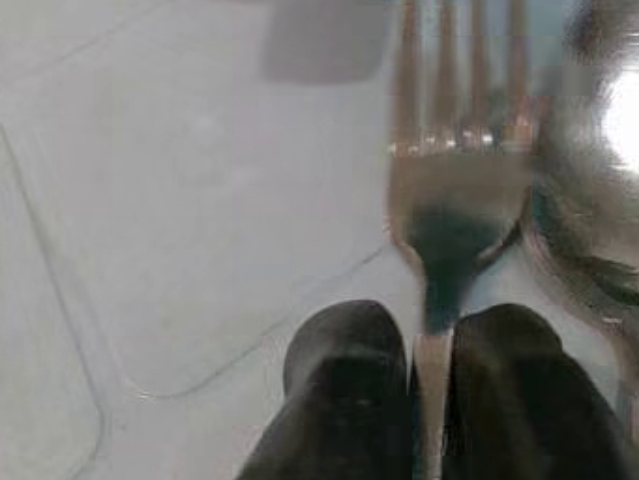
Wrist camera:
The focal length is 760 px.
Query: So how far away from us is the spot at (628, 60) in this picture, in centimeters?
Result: About 11.7 cm.
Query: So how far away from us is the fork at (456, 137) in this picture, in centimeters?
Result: About 12.9 cm.
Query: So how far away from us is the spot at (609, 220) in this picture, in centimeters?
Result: About 10.9 cm.
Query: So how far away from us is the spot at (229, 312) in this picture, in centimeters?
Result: About 11.6 cm.
